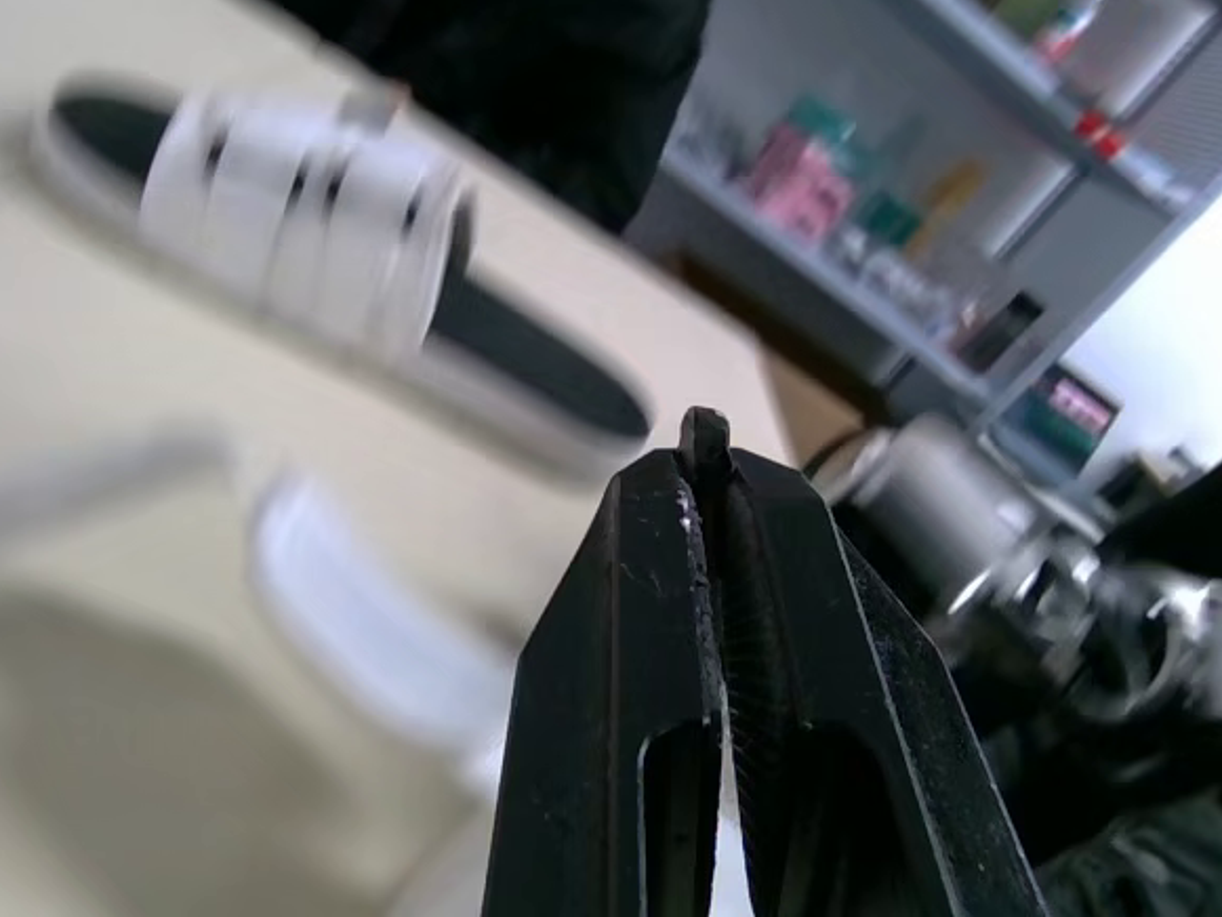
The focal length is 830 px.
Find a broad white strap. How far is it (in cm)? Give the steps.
Pixel: (310, 213)
Endpoints: (152, 171), (446, 260)
Apparent span = √((446 - 152)² + (260 - 171)²) = 307 px
Physical span ≈ 10.3 cm
Depth = focal length · physical span / apparent span = 830 · 10.3 / 307 = 27.8 cm
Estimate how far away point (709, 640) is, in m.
0.064
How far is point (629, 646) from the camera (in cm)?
6.3
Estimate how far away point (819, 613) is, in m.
0.066
